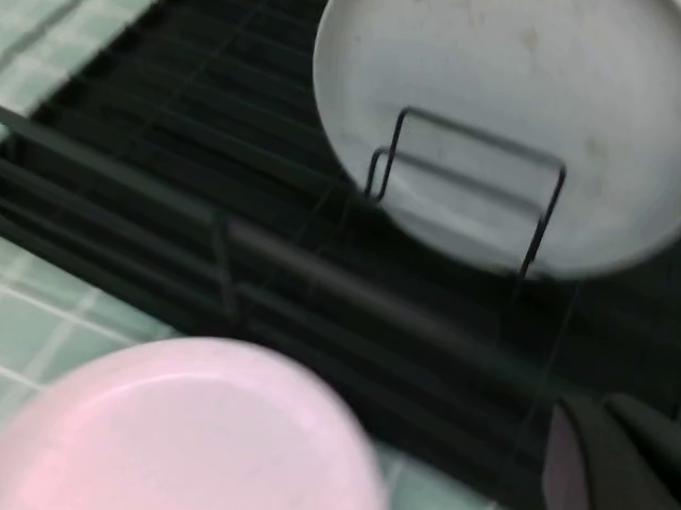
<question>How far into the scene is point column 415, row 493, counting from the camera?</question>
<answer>About 310 millimetres.</answer>
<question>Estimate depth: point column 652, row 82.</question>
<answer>About 304 millimetres from the camera.</answer>
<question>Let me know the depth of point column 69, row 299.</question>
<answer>It's roughly 356 millimetres from the lens.</answer>
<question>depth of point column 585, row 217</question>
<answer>The depth is 336 millimetres.</answer>
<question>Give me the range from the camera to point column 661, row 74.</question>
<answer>302 millimetres, roughly.</answer>
